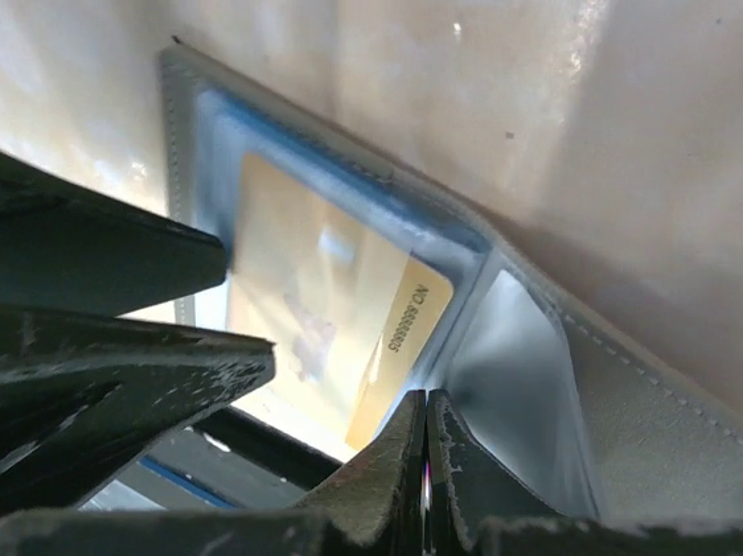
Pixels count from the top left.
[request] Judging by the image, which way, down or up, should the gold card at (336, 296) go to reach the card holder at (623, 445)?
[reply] Down.
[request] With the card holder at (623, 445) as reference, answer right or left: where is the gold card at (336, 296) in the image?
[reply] Left.
